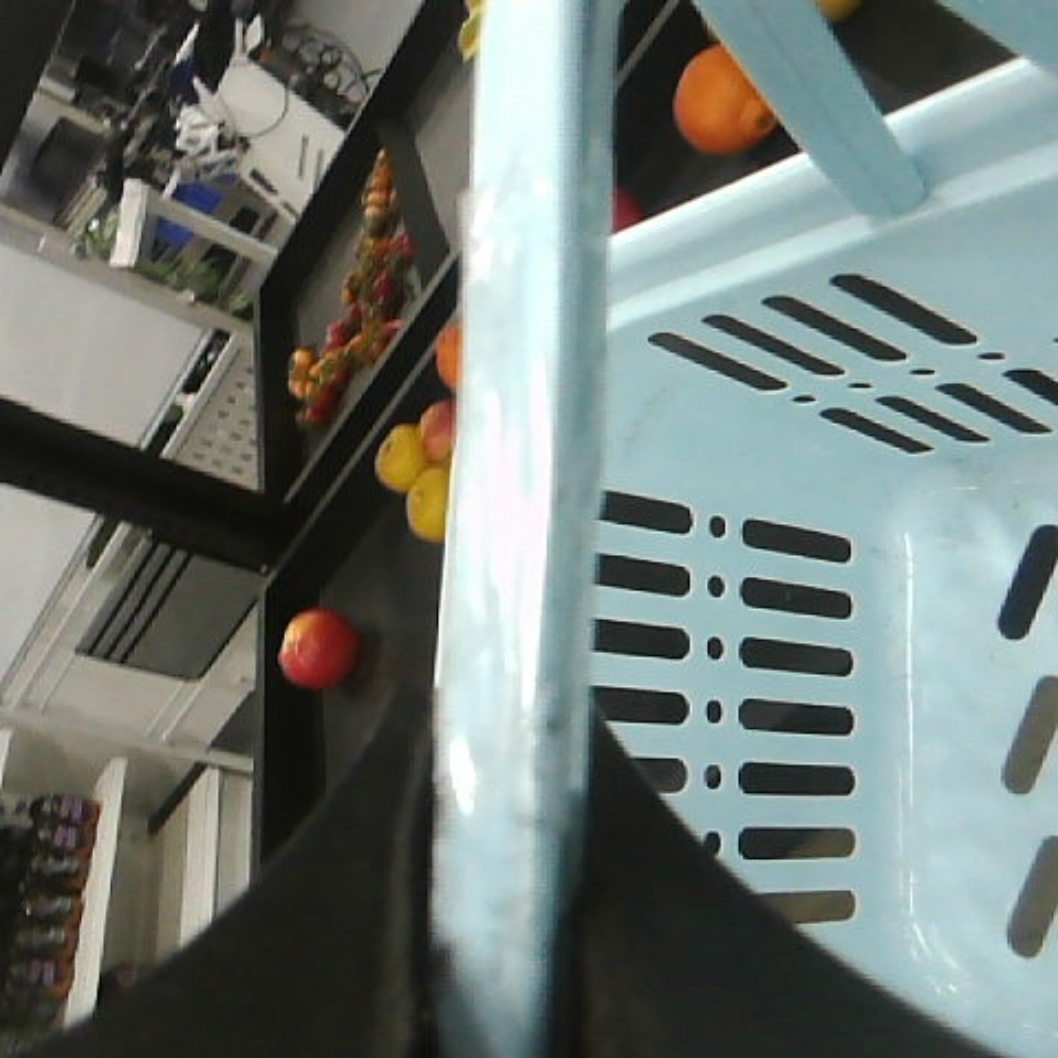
Find the distance between the red apple at (318, 655) and the camera. Give it in centimetres. Return JSON.

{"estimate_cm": 124}

What's the red apple at (318, 655)'s width, in centimetres? Return JSON.

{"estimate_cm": 9}

